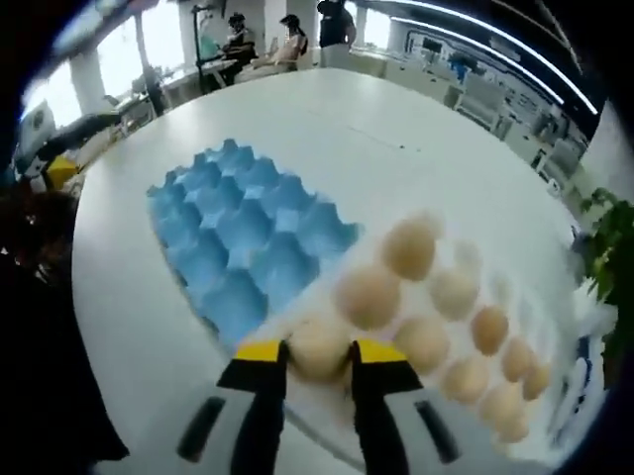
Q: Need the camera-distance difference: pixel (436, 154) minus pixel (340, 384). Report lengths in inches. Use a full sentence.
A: The camera's distance to pixel (436, 154) is greater than its distance to pixel (340, 384) by 8.2 in.
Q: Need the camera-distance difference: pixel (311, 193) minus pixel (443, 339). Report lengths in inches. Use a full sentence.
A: The camera's distance to pixel (311, 193) is greater than its distance to pixel (443, 339) by 3.3 in.
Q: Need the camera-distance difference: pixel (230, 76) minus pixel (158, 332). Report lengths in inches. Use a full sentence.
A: The camera's distance to pixel (230, 76) is greater than its distance to pixel (158, 332) by 56.2 in.
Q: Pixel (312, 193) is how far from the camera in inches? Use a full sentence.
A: The camera sees pixel (312, 193) at a depth of 7.8 in.
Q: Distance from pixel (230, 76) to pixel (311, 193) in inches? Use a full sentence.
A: The distance from pixel (311, 193) to pixel (230, 76) is 96.4 in.
